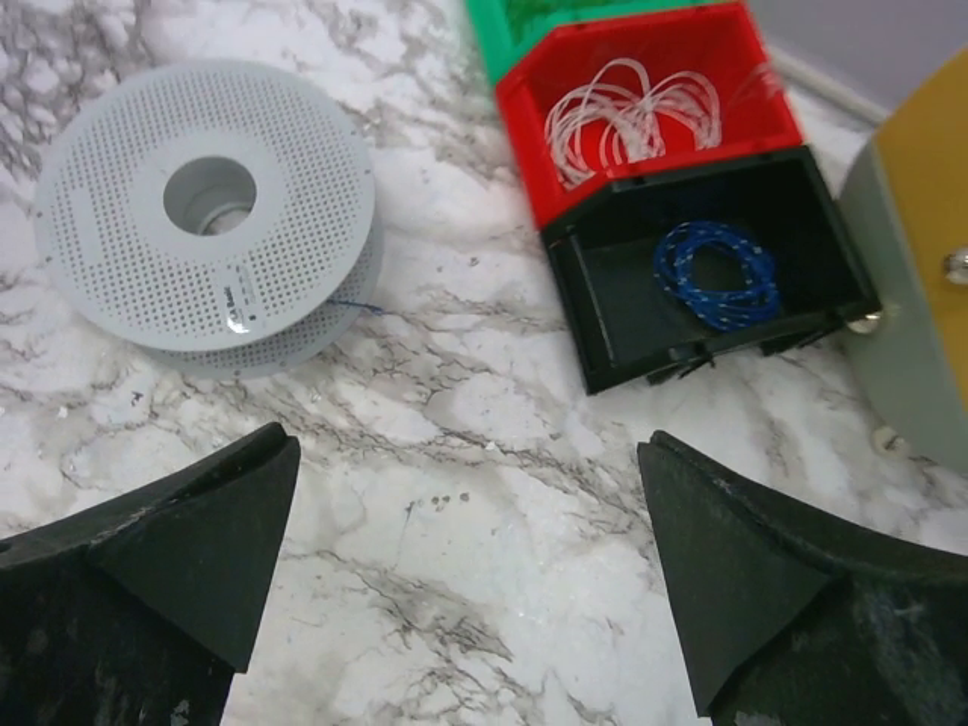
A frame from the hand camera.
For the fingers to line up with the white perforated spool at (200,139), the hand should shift seventeen centimetres to the left.
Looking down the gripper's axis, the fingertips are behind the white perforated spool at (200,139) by twenty-six centimetres.
